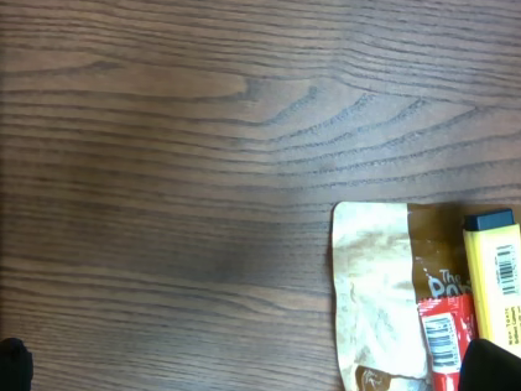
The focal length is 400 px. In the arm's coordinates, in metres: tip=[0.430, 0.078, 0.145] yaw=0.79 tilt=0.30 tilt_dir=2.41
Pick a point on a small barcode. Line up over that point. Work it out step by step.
Small barcode: pixel (505, 251)
Going straight down, the gripper lands at: (239, 235)
Offset right in the image ≈ 0.136 m
Offset up in the image ≈ 0.002 m
Image right, in the arm's axes = (cos(yaw), sin(yaw)) = (cos(0.79), sin(0.79)) = (0.704, 0.710)
Image up, in the arm's axes = (-sin(yaw), cos(yaw)) = (-0.710, 0.704)
Move = offset right * image right + offset up * image up = 0.136 * (0.704, 0.710) + 0.002 * (-0.710, 0.704) = (0.094, 0.098) m
New position = tip + move = (0.430, 0.078) + (0.094, 0.098) = (0.524, 0.176) m
Distance to move = sqrt(0.094^2 + 0.098^2) = 0.136 m
Lined up to begin with (within 0.02 m)? 0.136 >= 0.02, so no
